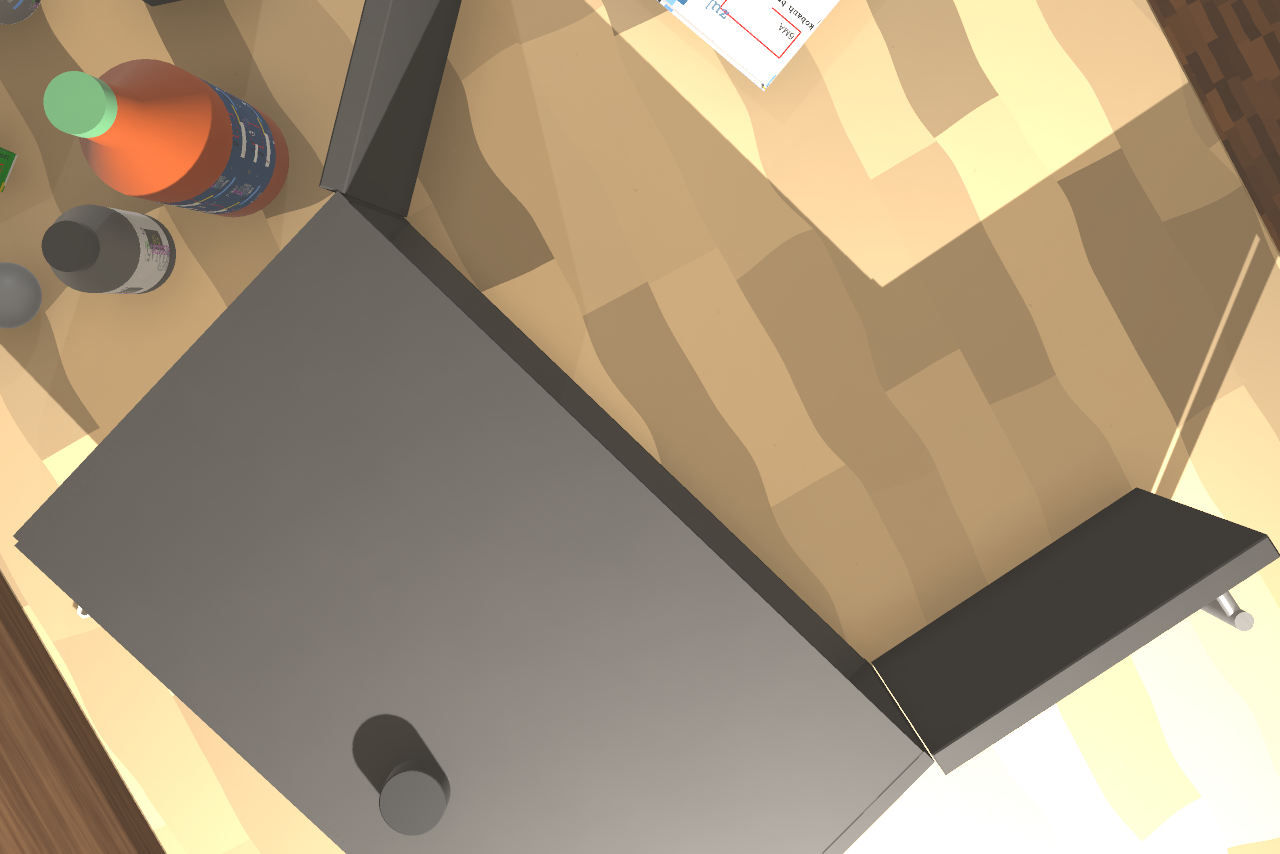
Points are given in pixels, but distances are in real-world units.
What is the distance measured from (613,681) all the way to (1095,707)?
405 mm

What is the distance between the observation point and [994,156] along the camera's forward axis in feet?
3.54

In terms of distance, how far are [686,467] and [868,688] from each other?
189mm

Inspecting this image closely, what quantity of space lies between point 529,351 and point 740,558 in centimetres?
19.8

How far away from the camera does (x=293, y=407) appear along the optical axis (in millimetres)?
859

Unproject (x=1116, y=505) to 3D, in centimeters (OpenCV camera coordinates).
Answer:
(31.7, 5.2, 108.2)

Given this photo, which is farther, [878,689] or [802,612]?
[802,612]

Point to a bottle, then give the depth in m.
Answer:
(171, 137), 0.861 m

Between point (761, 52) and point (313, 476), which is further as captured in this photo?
point (761, 52)

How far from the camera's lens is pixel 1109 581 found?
3.121 ft

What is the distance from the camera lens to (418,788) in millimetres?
852

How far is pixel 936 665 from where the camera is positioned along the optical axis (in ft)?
3.30

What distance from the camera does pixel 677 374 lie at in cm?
108.9

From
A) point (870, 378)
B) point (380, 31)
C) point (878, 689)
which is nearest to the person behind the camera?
point (380, 31)

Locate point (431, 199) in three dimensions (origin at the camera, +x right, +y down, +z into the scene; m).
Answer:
(-0.139, -0.151, 1.081)

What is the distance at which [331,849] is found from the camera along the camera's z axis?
1.11 meters

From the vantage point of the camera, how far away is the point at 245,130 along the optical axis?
96.1cm

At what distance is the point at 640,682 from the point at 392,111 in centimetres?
35.1
